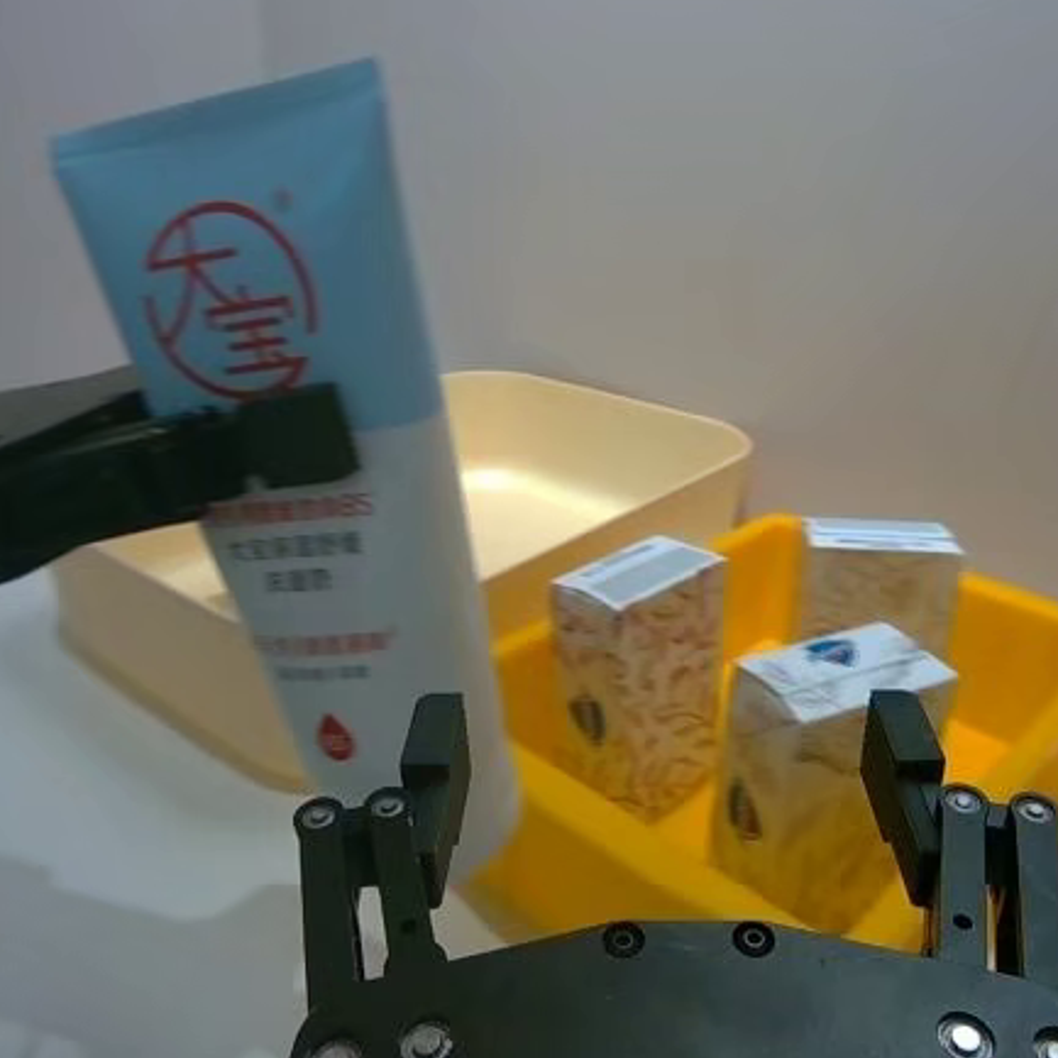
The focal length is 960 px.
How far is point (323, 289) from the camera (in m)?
0.178
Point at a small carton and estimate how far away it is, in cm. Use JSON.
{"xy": [636, 616], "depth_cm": 33.0}
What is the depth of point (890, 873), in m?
0.325
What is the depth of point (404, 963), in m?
0.126
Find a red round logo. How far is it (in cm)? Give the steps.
Pixel: (228, 301)
Endpoints: (204, 203), (253, 397)
Span in the image = √((253 - 204)² + (397 - 203)²) = 200 px
True span ≈ 3.6 cm
Depth = focal length · true span / span in the image = 960 · 3.6 / 200 = 17.3 cm
